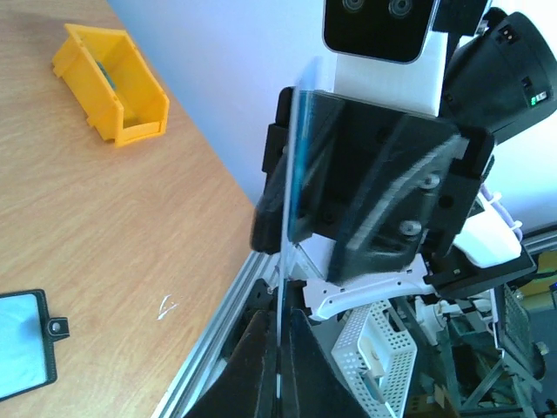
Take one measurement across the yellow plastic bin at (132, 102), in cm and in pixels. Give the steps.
Physical size: about 13.2 cm
Opposite edges: (79, 101), (143, 60)
Size in the image = sqrt((143 - 79)^2 + (101 - 60)^2) = 76 px
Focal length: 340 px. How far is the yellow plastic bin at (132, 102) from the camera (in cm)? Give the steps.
Distance from the camera = focal length * physical size / size in the image = 340 * 13.2 / 76 = 59.1 cm
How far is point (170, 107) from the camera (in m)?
0.726
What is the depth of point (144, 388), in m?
0.445
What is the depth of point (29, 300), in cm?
37.6
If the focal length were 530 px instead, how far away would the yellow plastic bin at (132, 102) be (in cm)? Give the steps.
Distance from the camera = focal length * physical size / size in the image = 530 * 13.2 / 76 = 92.1 cm
